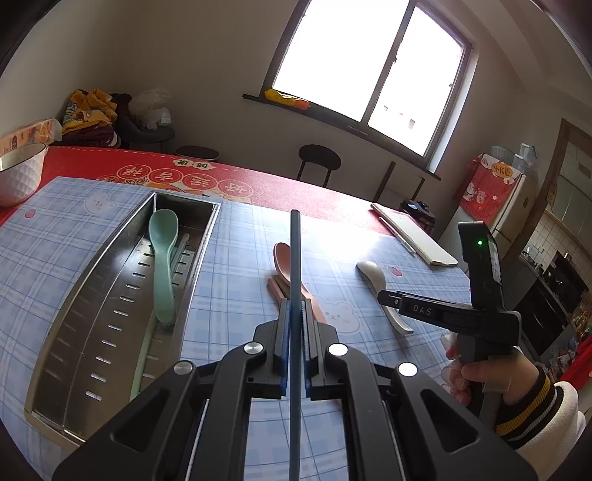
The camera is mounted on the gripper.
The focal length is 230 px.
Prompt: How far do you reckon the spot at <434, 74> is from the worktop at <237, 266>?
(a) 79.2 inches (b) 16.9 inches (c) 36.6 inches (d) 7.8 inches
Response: a

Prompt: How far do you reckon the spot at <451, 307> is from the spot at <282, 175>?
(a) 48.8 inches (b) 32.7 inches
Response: a

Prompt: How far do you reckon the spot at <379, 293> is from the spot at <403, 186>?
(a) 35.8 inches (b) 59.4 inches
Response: b

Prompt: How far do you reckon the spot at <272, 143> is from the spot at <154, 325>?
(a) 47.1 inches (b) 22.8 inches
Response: a

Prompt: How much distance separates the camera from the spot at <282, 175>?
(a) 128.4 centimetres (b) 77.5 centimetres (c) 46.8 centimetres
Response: a

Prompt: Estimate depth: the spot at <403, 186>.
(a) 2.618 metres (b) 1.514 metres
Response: b

